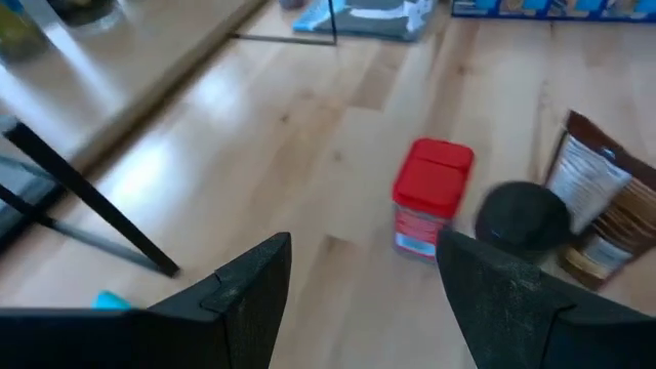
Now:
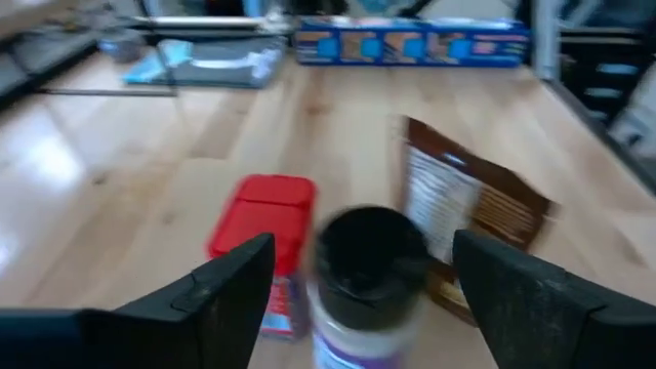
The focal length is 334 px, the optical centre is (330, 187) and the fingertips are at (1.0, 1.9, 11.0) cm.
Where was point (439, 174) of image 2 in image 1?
[590, 162]
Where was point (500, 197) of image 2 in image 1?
[644, 189]
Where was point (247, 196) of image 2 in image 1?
[419, 155]
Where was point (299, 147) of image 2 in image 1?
[447, 106]
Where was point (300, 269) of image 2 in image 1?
[458, 214]
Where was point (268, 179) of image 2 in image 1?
[436, 144]
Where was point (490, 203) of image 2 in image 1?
[633, 193]
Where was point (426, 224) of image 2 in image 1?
[567, 199]
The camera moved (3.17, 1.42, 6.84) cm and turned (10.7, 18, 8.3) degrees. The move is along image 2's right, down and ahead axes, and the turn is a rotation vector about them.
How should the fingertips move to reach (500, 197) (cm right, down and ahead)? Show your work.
In image 1: (644, 189)
Lens distortion: small, but the point shifts too little to triangulate reliably
Depth: about 14.7 cm
Right of the camera = (x - centre x) * depth / focal length = (500 - 330) * 14.7 / 334 = 7.5 cm
Down from the camera = (y - centre y) * depth / focal length = (197 - 187) * 14.7 / 334 = 0.4 cm
Offset = (right, down, depth) - fingertips = (7.5, 0.4, 14.7) - (1.0, 1.9, 11.0) = (6.5, -1.5, 3.7) cm
Between the fingers? no
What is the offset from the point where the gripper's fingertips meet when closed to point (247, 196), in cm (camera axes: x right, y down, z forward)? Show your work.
In image 1: (419, 155)
Lens distortion: small
Without the rotation = (419, 155) rotated by (-10.7, -18, -8.3) degrees = (311, 213)
Shift in x = 311 - 247 = 64 px
Pixels from centre = 311 - 330 = -19 px
Depth = (focal length * move right - pixels from centre * move ahead) / shift = (334 * 3.17 - (-19) * 6.84) / 64 = (1058.78 - (-129.96)) / 64 = 1188.74 / 64 = 18.6 cm
Right of the camera = (x - centre x) * depth / focal length = (247 - 330) * 18.6 / 334 = -4.6 cm
Down from the camera = (y - centre y) * depth / focal length = (196 - 187) * 18.6 / 334 = 0.5 cm
Offset = (right, down, depth) - fingertips = (-4.6, 0.5, 18.6) - (1.0, 1.9, 11.0) = (-5.6, -1.4, 7.6) cm
Between the fingers? no
